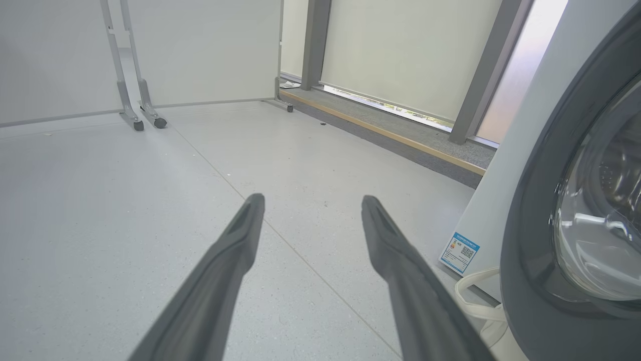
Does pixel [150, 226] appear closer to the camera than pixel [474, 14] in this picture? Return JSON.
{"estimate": true}
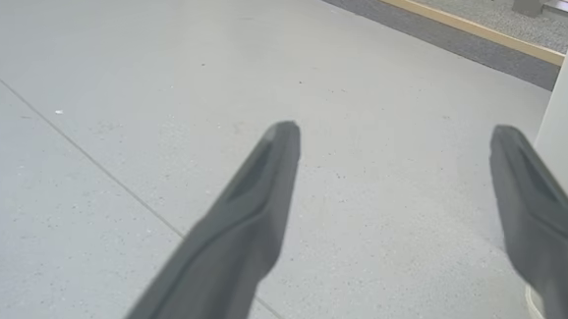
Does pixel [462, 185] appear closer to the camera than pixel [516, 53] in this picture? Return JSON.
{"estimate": true}
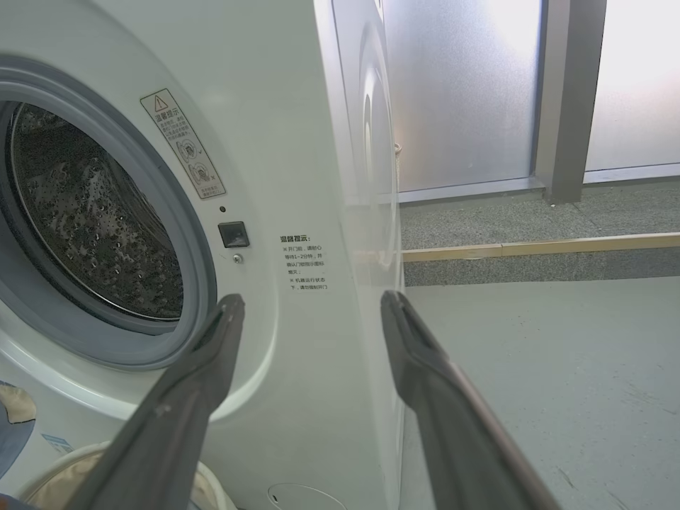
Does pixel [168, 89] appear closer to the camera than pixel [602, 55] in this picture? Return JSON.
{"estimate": true}
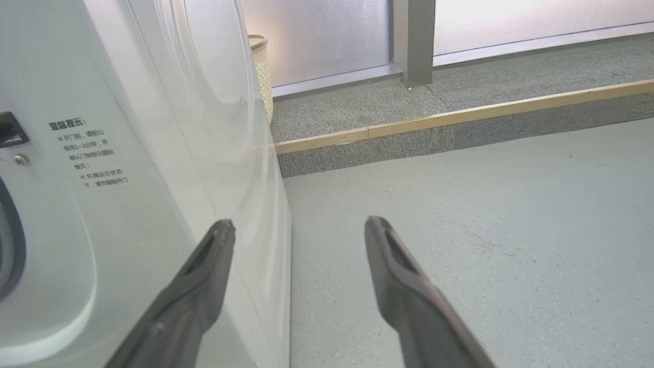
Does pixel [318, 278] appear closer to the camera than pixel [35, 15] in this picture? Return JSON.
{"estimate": false}
